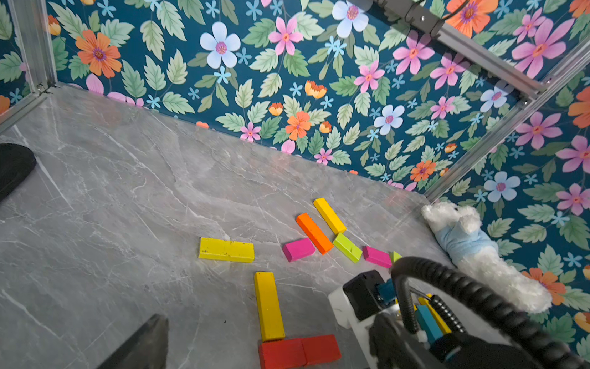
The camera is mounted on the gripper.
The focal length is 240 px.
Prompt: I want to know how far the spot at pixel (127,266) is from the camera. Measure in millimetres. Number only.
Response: 303

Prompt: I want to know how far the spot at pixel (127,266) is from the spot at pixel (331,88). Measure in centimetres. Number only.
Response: 56

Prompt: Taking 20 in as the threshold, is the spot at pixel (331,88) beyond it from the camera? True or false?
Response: True

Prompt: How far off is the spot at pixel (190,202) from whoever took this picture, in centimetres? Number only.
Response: 42

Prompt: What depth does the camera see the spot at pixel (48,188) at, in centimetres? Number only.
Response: 32

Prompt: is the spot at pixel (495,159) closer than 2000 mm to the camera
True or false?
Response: True

